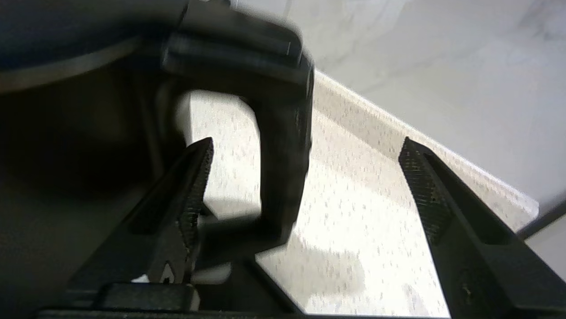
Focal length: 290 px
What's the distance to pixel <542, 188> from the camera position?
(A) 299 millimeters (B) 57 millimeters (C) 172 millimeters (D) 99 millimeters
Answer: A
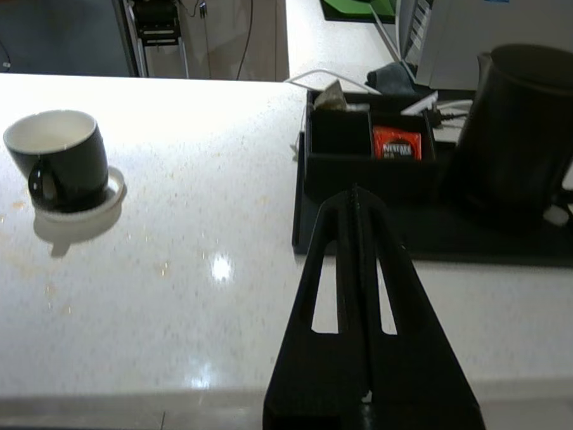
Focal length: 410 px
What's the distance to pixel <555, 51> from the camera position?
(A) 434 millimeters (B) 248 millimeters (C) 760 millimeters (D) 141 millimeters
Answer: A
